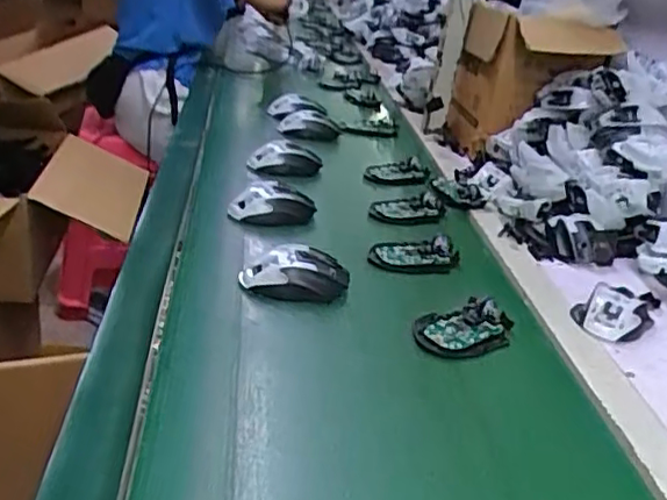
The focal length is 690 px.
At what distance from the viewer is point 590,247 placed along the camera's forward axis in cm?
92.4

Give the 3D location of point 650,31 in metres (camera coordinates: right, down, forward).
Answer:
(0.472, -0.325, 1.031)

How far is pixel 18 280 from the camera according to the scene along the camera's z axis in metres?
1.207

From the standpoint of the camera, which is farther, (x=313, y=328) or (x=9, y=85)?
(x=9, y=85)

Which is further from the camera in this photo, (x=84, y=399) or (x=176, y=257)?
(x=176, y=257)

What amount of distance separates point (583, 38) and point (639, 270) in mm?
385

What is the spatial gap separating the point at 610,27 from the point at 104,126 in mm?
1227

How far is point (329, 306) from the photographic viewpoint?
733mm

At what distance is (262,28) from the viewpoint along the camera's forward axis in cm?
187.1

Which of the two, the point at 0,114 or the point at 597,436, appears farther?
the point at 0,114

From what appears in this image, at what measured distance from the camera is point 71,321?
1.904 m

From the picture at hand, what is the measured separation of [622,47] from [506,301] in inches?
21.63

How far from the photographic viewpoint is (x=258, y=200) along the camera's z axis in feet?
2.944

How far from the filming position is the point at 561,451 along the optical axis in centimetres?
56.3

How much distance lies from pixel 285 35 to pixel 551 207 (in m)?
1.042

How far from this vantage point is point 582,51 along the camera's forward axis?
1.103m

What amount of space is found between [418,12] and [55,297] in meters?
1.354

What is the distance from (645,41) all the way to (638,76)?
6.2 centimetres

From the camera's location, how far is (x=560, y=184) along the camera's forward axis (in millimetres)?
1072

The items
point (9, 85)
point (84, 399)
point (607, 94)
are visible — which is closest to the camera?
point (84, 399)

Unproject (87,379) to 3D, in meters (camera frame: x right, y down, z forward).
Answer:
(-0.198, 0.105, 0.559)

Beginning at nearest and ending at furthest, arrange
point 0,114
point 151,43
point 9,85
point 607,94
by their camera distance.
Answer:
point 607,94
point 0,114
point 151,43
point 9,85

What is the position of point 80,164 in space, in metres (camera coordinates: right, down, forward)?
(-0.511, -0.173, 1.398)
